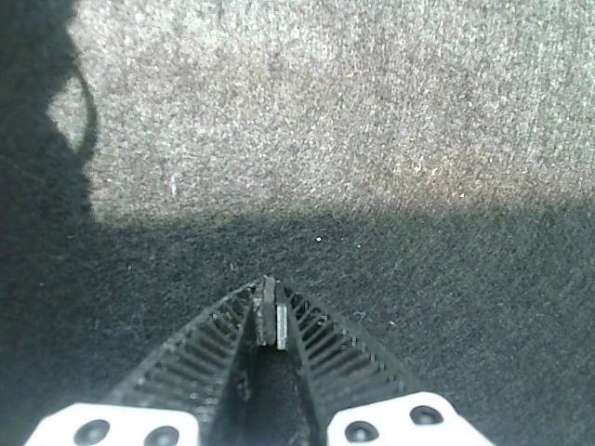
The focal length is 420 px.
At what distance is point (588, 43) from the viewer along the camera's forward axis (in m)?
0.133

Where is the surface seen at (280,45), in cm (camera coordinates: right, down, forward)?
(-0.4, -5.0, 12.5)

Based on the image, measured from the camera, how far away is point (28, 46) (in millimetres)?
118

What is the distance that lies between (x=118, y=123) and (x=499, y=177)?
0.381 ft

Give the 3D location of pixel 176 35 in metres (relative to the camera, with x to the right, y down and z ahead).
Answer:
(-0.034, -0.052, 0.122)

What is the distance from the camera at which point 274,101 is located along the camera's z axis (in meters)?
0.125

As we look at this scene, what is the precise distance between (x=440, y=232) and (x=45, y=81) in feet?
0.407

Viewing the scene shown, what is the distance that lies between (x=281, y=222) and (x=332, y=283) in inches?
0.98

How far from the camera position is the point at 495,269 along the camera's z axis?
0.134 m

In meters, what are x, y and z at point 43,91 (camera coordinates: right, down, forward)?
(-0.070, -0.035, 0.119)

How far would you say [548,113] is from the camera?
13.3 cm

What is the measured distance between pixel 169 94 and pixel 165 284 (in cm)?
5.6

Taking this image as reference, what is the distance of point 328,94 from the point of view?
126 millimetres

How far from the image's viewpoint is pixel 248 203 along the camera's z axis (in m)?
0.127

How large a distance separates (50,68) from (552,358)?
0.176 meters

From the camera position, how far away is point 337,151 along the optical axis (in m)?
0.128

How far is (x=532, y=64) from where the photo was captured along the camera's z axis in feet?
0.431
